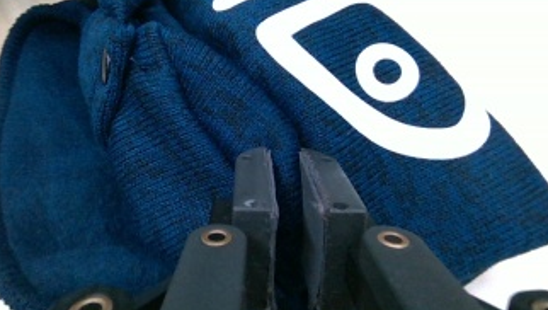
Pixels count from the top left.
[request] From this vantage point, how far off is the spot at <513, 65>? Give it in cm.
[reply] 20.3cm
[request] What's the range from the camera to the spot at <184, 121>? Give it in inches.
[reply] 4.1in
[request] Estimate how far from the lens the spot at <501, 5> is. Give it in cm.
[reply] 22.9cm
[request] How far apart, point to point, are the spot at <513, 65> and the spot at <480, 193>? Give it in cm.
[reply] 13.7cm
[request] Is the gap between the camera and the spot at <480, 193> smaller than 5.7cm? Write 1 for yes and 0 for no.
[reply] 0
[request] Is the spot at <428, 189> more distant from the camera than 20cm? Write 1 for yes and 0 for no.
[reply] 0
